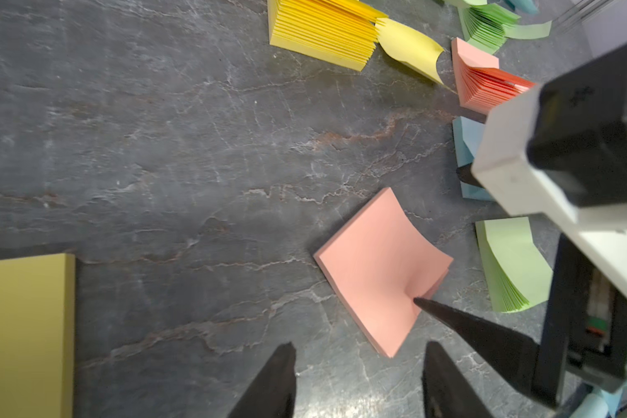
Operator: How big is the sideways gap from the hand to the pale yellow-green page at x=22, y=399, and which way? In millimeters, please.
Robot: Just about 118 millimeters to the left.
